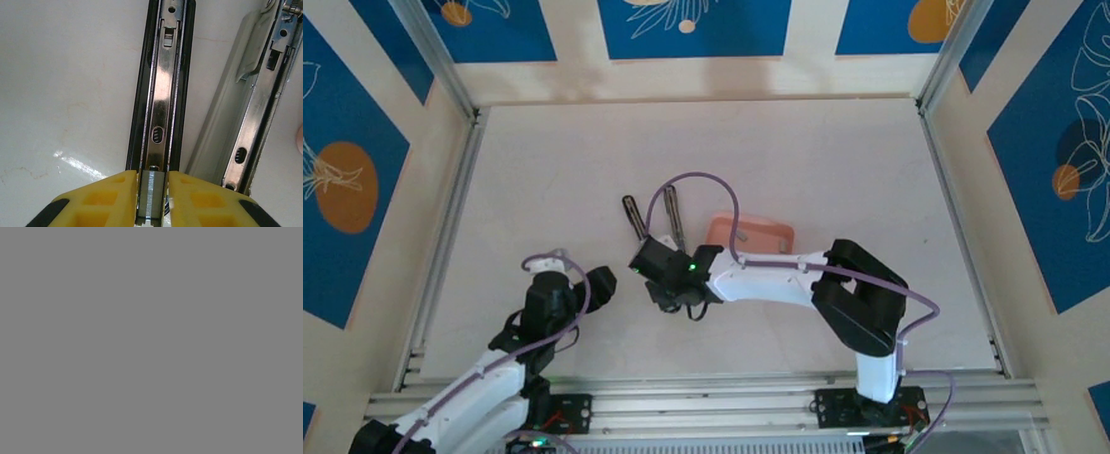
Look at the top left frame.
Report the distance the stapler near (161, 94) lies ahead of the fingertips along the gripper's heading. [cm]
2.7 centimetres

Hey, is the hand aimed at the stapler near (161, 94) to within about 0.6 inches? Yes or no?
no

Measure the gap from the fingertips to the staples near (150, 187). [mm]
5 millimetres

